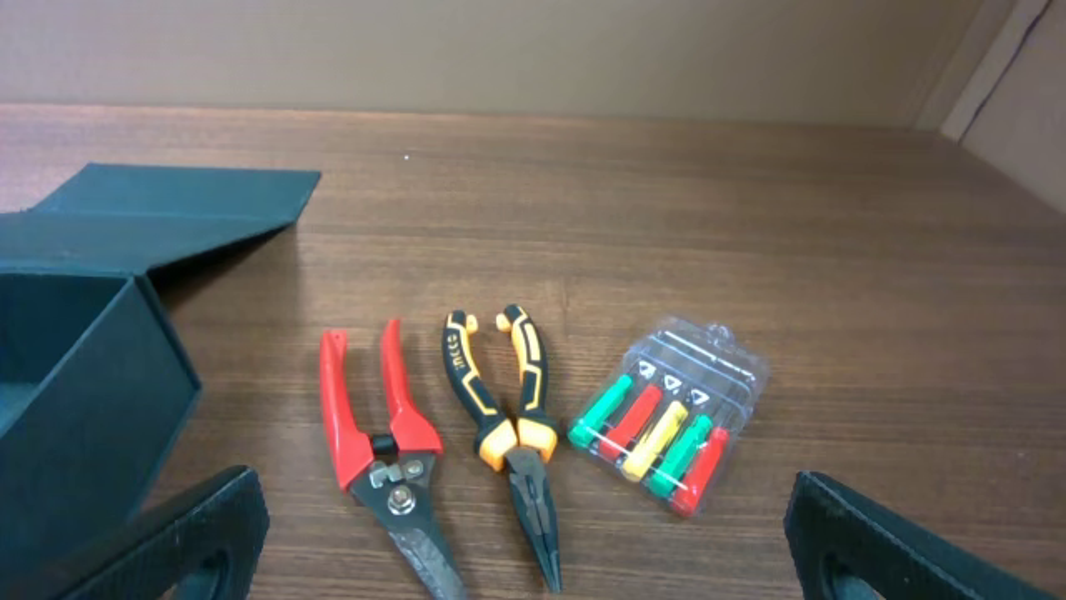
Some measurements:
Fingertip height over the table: 6.0 inches
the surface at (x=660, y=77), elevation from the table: 1.8 inches
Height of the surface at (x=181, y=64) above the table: 1.6 inches
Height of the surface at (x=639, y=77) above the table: 1.8 inches
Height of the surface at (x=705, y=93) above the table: 1.2 inches
